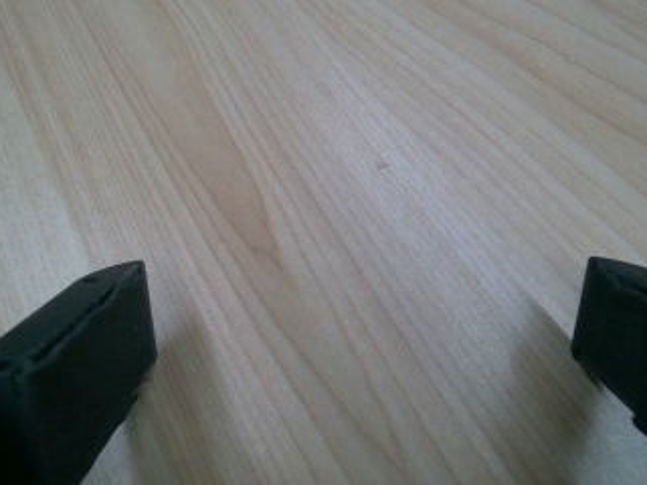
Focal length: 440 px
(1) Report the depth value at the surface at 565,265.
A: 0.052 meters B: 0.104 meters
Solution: B: 0.104 meters
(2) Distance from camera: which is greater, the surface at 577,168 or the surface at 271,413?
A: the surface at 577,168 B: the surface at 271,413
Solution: A: the surface at 577,168
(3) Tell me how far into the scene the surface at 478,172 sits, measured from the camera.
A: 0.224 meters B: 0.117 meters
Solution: B: 0.117 meters
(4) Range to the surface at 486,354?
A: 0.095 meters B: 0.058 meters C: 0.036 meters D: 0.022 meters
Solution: A: 0.095 meters
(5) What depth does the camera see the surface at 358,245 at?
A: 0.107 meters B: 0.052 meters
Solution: A: 0.107 meters
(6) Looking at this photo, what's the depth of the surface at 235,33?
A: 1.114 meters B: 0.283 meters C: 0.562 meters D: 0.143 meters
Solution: D: 0.143 meters
